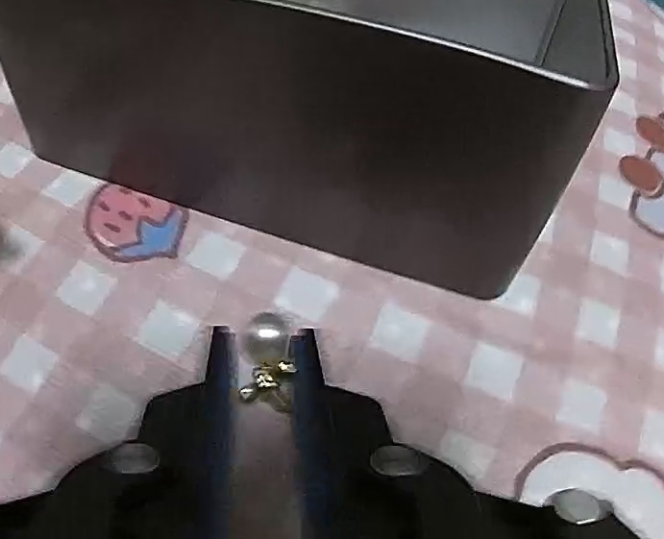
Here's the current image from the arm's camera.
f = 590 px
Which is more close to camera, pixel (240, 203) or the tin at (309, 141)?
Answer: the tin at (309, 141)
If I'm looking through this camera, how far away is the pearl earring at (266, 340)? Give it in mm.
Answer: 127 mm
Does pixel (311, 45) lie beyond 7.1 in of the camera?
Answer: nope
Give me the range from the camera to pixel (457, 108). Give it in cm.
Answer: 10.0 cm
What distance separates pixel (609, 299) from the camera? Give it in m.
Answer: 0.146 m
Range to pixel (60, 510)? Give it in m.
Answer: 0.067 m
